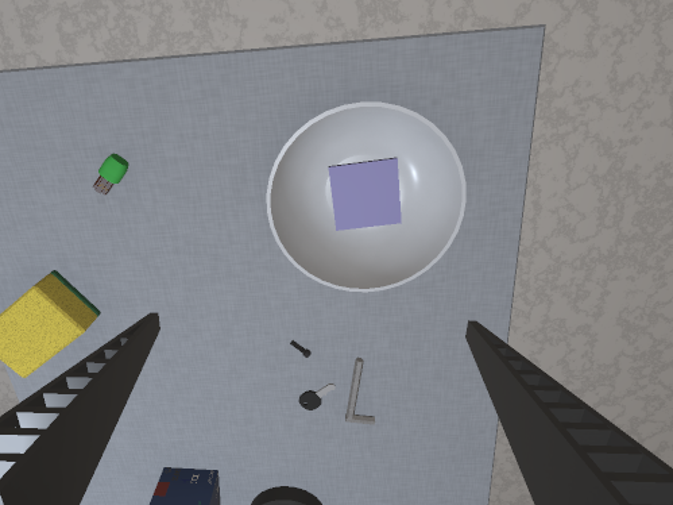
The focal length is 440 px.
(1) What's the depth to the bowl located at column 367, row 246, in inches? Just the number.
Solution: 14.9
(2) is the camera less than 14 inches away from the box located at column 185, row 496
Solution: nope
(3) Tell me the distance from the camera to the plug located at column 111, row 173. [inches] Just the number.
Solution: 13.5
